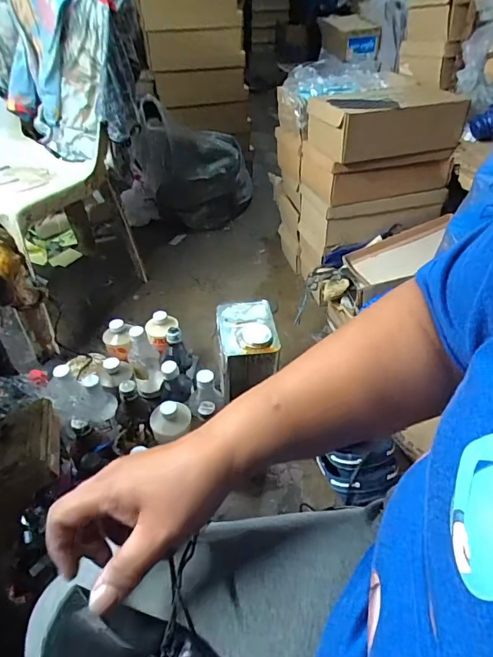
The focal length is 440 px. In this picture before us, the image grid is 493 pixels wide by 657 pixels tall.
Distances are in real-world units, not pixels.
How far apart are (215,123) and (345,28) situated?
966 millimetres

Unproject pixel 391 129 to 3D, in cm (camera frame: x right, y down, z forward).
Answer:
(31.0, -42.7, 94.5)

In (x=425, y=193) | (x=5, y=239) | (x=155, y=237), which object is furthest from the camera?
(x=155, y=237)

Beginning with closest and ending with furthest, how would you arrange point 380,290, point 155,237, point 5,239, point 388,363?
point 388,363 < point 5,239 < point 380,290 < point 155,237

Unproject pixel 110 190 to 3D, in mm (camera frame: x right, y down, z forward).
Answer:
(-349, -355, 1137)

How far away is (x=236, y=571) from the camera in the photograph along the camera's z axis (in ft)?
1.02

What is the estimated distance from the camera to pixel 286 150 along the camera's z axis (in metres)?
1.19

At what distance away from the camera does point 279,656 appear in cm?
27.9

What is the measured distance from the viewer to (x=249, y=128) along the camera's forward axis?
1.88 metres

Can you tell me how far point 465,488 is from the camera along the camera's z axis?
160 mm

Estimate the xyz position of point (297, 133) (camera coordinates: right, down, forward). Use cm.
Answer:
(12.7, -48.5, 109.3)

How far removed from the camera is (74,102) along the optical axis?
1072 mm

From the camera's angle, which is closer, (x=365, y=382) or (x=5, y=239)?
(x=365, y=382)

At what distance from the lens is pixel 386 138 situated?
958 millimetres

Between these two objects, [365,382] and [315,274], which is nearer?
[365,382]

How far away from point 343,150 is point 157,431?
68.5 cm

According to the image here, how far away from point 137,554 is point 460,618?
187mm

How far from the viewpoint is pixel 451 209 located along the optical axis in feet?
3.67

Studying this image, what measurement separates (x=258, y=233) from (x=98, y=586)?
1401 millimetres

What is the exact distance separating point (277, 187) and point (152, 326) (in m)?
0.72

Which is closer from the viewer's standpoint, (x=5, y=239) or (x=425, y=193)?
(x=5, y=239)

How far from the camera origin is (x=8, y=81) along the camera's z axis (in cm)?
107.8

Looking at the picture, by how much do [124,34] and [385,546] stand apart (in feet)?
3.57
